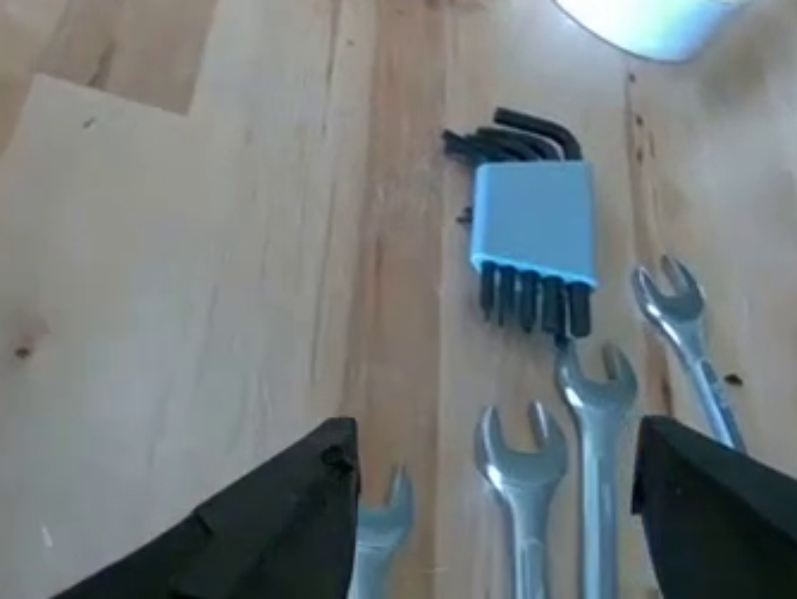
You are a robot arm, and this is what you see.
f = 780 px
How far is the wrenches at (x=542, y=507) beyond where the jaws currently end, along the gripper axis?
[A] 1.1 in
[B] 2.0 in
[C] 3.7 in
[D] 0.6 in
C
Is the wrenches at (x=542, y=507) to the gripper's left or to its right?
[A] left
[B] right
B
